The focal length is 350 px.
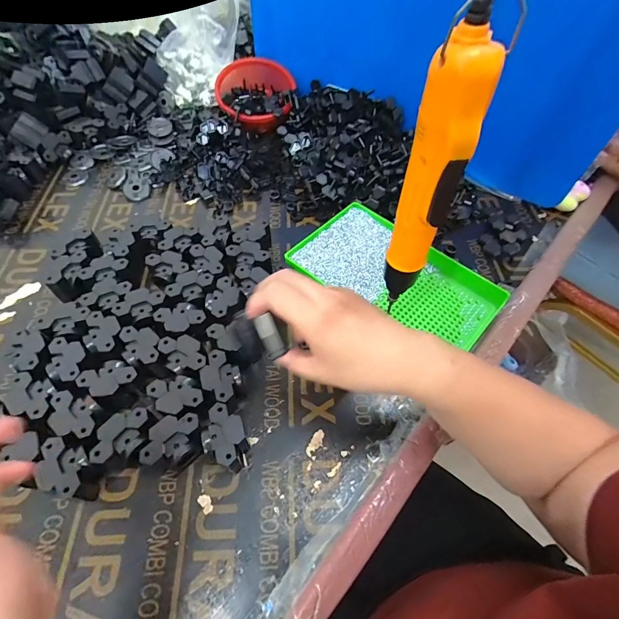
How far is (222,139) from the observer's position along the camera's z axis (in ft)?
2.013

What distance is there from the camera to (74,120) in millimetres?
597

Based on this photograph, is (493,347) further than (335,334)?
Yes

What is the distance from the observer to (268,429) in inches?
14.51

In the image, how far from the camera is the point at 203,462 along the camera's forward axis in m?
0.349

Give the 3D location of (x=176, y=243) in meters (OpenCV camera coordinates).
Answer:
(-0.175, -0.087, 0.460)

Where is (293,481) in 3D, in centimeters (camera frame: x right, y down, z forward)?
(-1.5, 16.9, 34.3)

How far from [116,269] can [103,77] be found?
422 millimetres

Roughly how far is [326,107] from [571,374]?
2.703 ft

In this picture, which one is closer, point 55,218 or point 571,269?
point 55,218

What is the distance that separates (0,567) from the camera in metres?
0.168

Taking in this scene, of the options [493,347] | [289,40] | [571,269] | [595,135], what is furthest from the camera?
[571,269]

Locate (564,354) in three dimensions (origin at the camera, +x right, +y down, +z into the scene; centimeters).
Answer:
(63.2, 11.2, 86.3)

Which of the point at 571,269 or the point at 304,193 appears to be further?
the point at 571,269

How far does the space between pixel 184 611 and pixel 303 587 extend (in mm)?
99

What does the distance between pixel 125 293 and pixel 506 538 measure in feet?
1.788

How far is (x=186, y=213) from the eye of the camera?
1.803ft

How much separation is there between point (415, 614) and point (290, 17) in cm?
84.0

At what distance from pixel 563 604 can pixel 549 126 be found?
0.662 metres

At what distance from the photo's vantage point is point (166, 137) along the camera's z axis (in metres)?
0.638

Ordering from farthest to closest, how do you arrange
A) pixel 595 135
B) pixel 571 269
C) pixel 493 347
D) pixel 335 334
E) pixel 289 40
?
pixel 571 269 > pixel 289 40 > pixel 595 135 > pixel 493 347 > pixel 335 334

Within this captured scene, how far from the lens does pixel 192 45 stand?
2.146 feet

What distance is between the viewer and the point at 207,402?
0.341m
